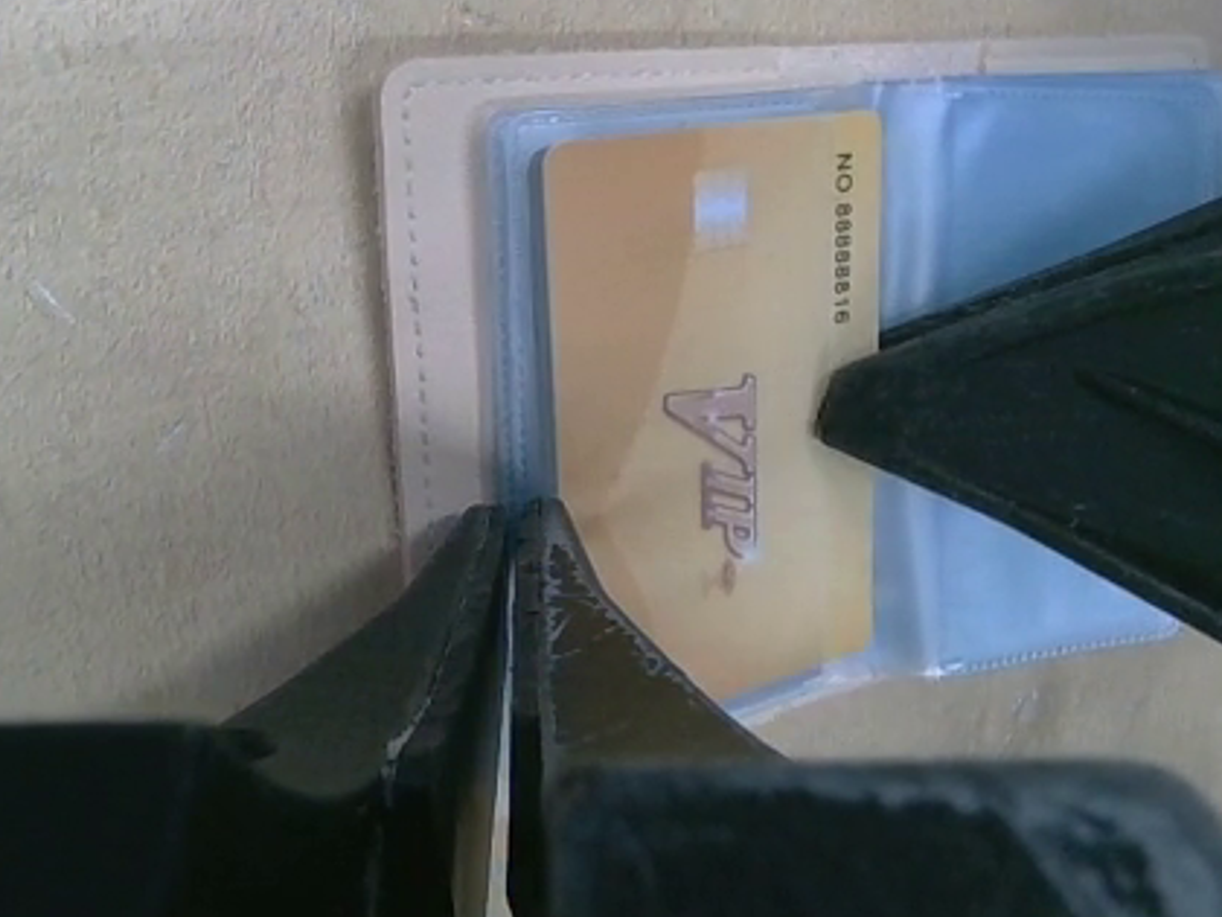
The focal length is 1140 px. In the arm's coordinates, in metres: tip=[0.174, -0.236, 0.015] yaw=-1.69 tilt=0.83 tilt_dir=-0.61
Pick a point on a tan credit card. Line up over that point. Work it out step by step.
Tan credit card: pixel (714, 251)
Where the gripper would land: (492, 513)
Error right in the image: about 0.029 m
Error up in the image: about 0.035 m
Image right, in the arm's axes = (cos(yaw), sin(yaw)) = (cos(-1.69), sin(-1.69)) = (-0.119, -0.993)
Image up, in the arm's axes = (-sin(yaw), cos(yaw)) = (0.993, -0.119)
Move = error right * image right + error up * image up = 0.029 * (-0.119, -0.993) + 0.035 * (0.993, -0.119) = (0.031, -0.033) m
New position = tip + move = (0.174, -0.236) + (0.031, -0.033) = (0.205, -0.269) m
Distance to move = sqrt(0.031^2 + (-0.033)^2) = 0.045 m
Lined up to begin with (within 0.02 m)? 0.045 >= 0.02, so no
